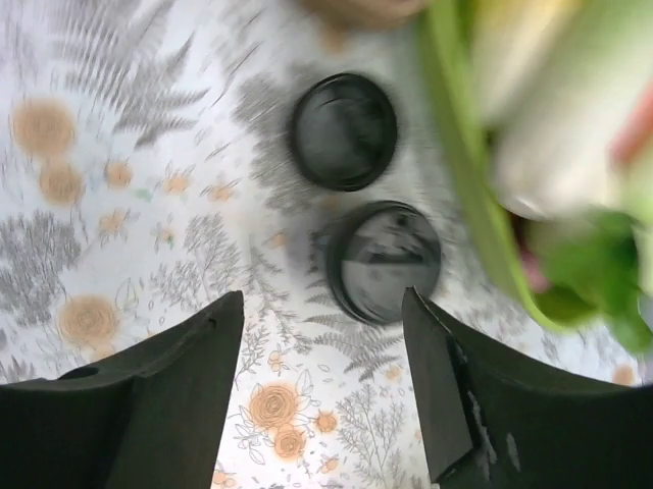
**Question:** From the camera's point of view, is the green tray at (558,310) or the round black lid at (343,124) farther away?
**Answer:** the green tray

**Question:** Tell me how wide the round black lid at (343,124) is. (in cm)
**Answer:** around 9cm

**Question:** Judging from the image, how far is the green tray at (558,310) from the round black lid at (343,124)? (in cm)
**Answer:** around 27cm

